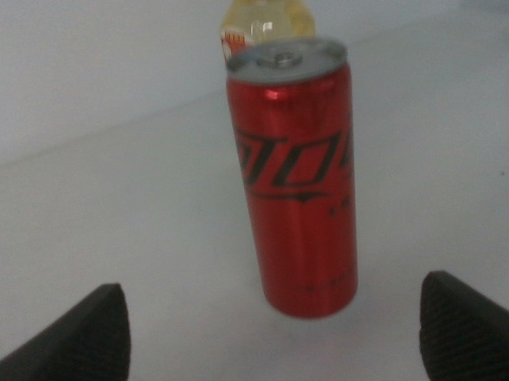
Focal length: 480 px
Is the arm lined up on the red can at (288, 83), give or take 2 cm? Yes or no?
no
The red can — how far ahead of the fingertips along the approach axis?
~9.1 cm
